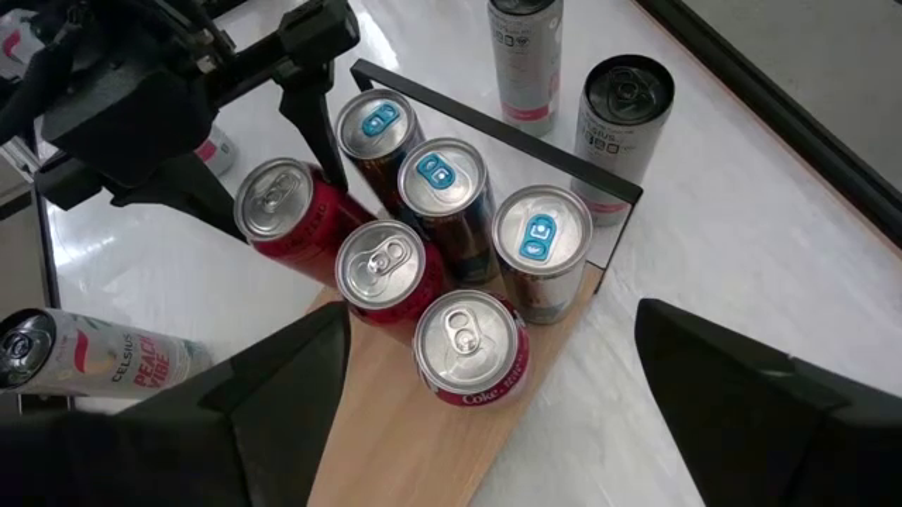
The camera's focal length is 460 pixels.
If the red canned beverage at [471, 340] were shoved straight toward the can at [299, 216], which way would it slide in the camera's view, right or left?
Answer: left
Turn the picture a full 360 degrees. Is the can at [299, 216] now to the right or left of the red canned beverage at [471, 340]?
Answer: left
